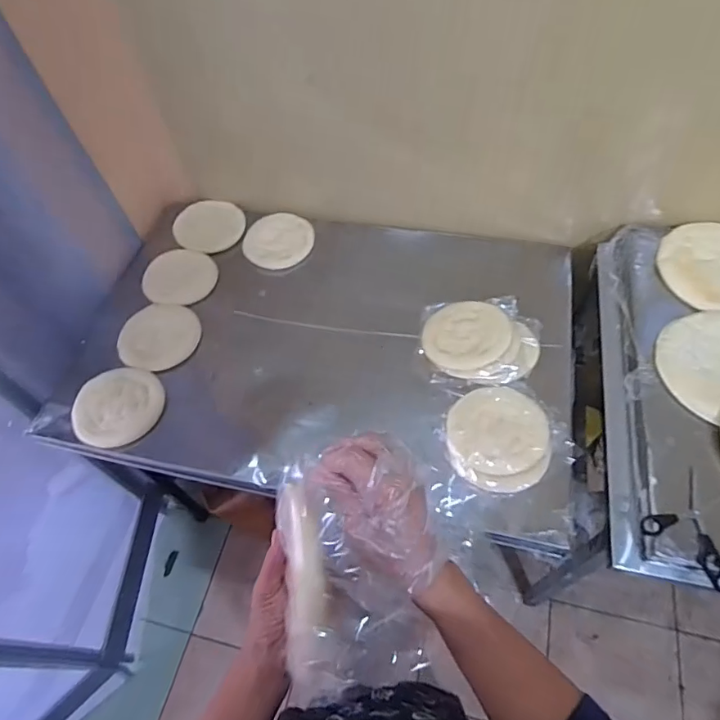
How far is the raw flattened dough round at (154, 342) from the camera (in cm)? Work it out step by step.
Edge pixels: (117, 338), (200, 338)
Actual span ~ 16.2 cm
Apparent span = 200 - 117 = 83 px
Focal length ~ 490 px
Depth = focal length * actual span / apparent span = 490 * 16.2 / 83 = 95.6 cm
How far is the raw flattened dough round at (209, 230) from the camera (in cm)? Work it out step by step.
Edge pixels: (172, 227), (246, 227)
Actual span ~ 16.6 cm
Apparent span = 246 - 172 = 74 px
Depth = focal length * actual span / apparent span = 490 * 16.6 / 74 = 109.9 cm
